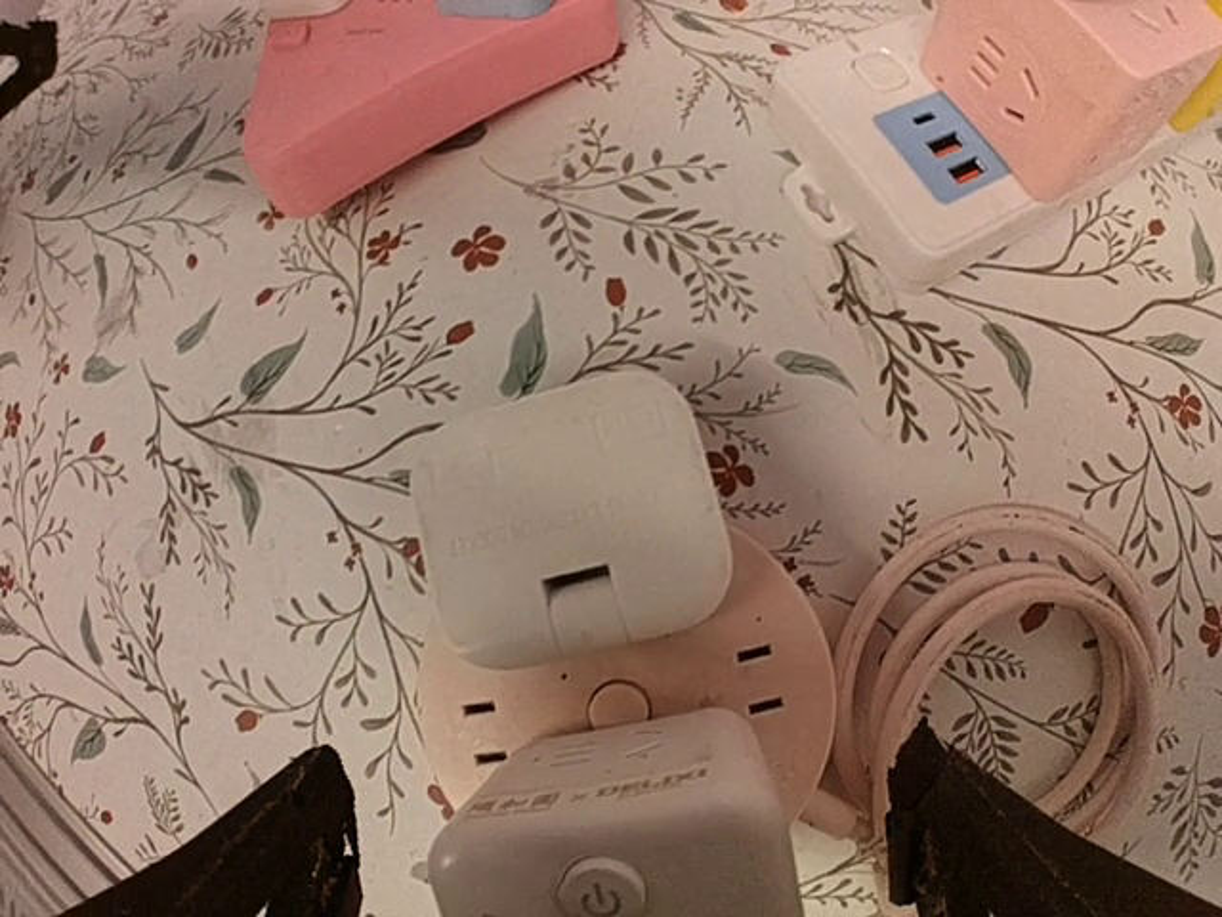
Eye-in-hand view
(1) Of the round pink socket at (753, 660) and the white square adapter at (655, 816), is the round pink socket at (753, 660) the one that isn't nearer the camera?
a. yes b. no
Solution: a
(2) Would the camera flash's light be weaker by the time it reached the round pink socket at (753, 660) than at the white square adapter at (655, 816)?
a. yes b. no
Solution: a
